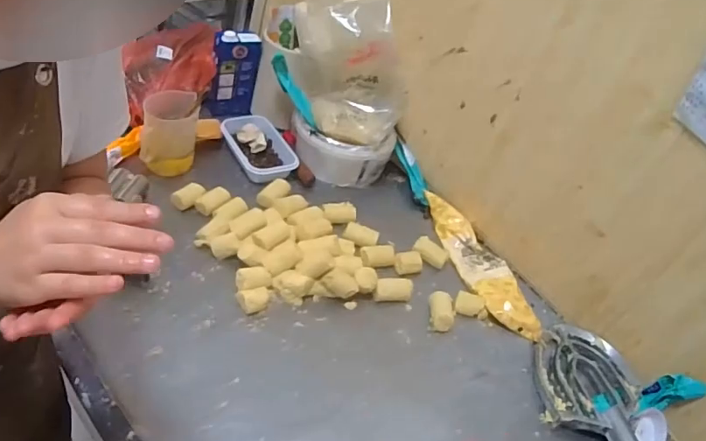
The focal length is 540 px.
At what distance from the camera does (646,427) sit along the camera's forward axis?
86.1cm

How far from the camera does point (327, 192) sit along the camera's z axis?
1.140 metres

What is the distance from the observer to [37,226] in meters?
0.333

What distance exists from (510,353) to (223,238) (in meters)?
0.551

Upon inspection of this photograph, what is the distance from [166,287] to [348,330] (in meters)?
0.307

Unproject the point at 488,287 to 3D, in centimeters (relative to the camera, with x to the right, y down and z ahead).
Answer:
(26.1, 12.3, 100.9)

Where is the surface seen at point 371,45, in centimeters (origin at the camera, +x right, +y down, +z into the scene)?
(4.1, -35.3, 105.1)

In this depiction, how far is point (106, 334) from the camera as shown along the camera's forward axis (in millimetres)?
735

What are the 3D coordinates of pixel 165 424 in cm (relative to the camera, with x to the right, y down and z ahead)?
(-25.1, 26.9, 65.5)

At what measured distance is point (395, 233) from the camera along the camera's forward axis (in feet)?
3.580

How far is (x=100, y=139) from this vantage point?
594mm

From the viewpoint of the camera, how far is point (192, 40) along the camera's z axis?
3.812 feet

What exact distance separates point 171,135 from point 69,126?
0.464 m

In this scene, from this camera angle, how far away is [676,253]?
81.2 cm

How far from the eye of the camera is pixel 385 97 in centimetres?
110.3
